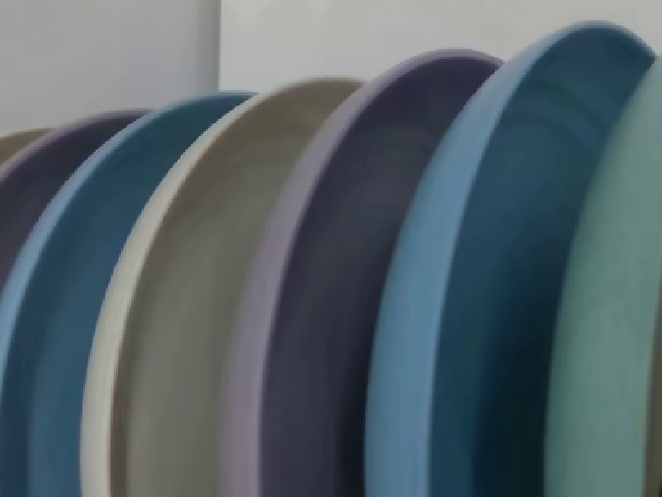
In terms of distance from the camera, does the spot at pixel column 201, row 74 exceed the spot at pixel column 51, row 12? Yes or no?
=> Yes.
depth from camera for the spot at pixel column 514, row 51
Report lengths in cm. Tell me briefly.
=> 39.2 cm.
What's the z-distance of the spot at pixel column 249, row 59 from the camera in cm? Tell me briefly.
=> 45.2 cm or so.
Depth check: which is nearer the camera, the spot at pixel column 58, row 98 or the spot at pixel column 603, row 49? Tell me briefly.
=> Looks like the spot at pixel column 603, row 49.
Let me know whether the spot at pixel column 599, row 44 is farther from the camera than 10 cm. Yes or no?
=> Yes.
